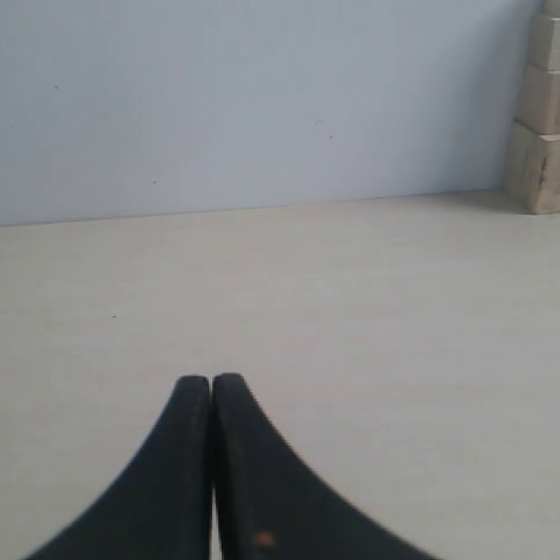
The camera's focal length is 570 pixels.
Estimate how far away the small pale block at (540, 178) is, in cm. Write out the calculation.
True span ≈ 8.1 cm
Edge pixels: (540, 135), (540, 214)
Apparent span = 214 - 135 = 79 px
Distance = focal length * true span / apparent span = 570 * 8.1 / 79 = 58.4 cm
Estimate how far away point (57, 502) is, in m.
0.345
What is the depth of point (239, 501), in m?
0.073
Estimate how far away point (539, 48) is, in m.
0.575
